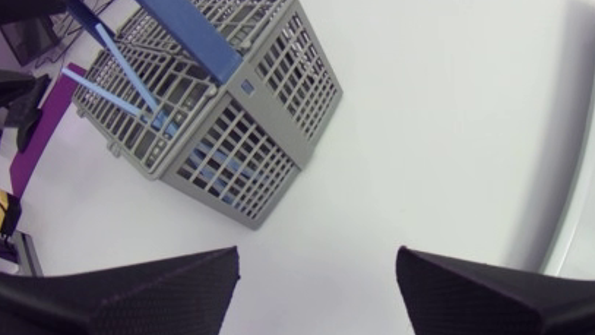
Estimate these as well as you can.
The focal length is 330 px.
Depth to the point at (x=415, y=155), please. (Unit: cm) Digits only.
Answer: 23.8
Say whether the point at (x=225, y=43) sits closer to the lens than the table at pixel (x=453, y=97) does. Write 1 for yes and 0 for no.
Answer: 1
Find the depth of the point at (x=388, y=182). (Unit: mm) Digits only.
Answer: 239
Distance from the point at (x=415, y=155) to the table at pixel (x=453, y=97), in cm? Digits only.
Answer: 6.2
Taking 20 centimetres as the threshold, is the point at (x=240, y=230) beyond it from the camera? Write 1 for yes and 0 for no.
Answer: 1
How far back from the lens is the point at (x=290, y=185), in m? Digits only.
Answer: 0.270
